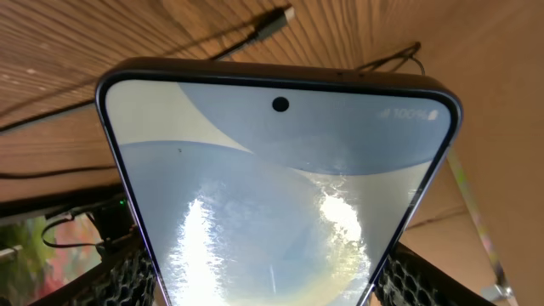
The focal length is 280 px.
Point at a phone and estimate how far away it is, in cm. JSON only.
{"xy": [280, 157], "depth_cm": 6.5}
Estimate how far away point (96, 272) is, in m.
0.067
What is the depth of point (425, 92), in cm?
5.7
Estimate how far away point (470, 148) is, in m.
0.767
